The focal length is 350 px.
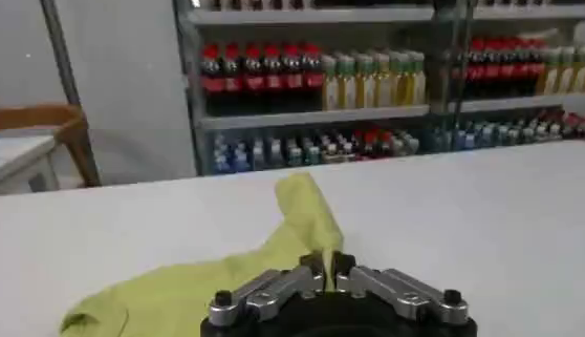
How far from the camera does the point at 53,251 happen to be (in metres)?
0.409

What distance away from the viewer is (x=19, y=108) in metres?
1.475

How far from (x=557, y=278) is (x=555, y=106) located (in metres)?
1.818

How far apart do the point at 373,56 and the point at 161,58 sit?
1014 millimetres

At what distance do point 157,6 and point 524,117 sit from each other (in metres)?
1.849

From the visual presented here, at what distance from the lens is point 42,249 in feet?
1.362

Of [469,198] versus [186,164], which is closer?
[469,198]

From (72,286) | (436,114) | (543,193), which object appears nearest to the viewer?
(72,286)

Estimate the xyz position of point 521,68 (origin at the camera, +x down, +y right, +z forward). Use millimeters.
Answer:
(-418, 961, 1411)

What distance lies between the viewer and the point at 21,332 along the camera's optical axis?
11.74 inches

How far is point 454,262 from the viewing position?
0.353 m

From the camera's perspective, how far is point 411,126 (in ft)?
5.099

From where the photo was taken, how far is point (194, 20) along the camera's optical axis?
1.167 metres

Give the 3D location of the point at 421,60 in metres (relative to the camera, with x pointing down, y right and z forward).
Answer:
(-0.421, 0.505, 1.334)

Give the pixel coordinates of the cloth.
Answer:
(311,217)

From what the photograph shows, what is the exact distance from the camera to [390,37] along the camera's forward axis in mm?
1622

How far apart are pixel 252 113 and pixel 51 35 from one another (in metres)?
1.075

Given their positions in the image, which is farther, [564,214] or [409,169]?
[409,169]
